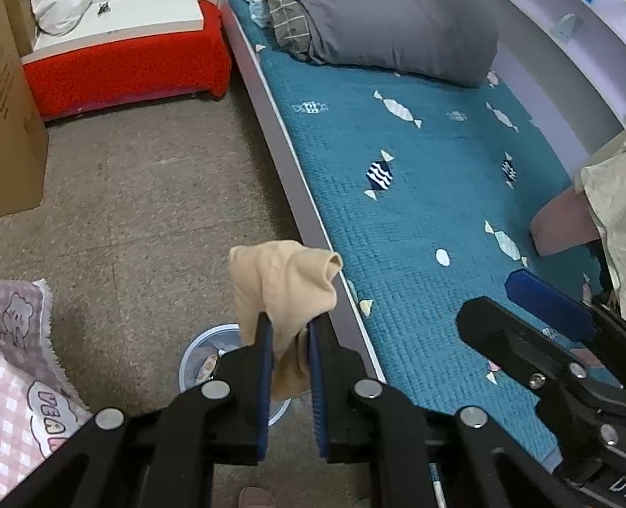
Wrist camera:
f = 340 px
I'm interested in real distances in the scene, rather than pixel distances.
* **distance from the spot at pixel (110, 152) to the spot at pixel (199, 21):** 0.59 meters
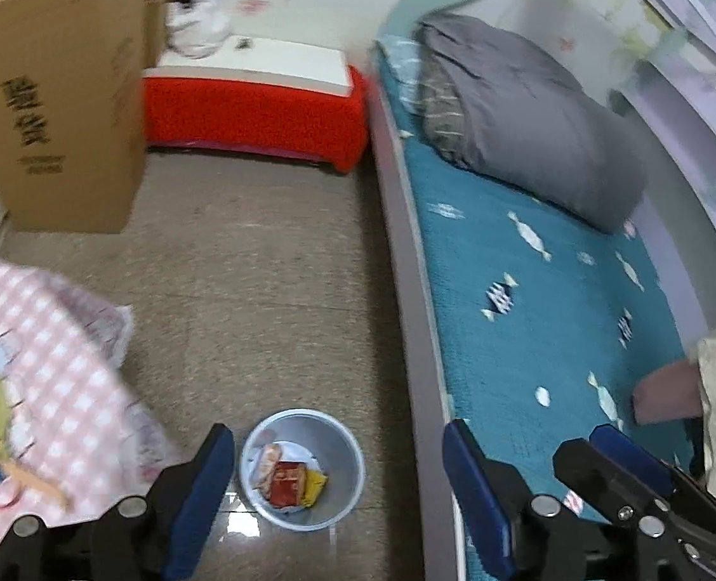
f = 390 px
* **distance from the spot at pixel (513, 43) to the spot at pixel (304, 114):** 0.84 meters
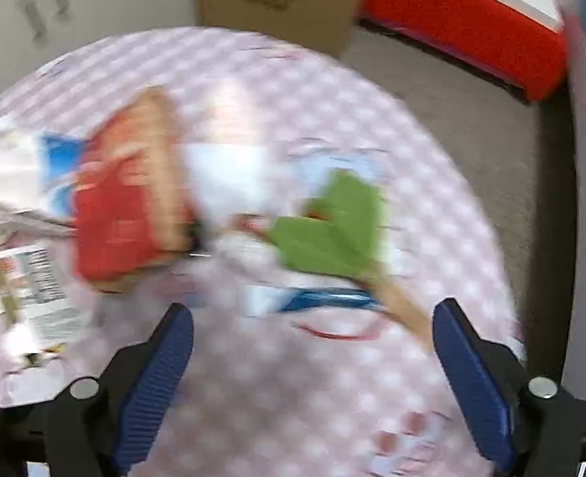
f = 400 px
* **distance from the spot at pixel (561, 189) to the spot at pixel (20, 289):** 1.54 meters
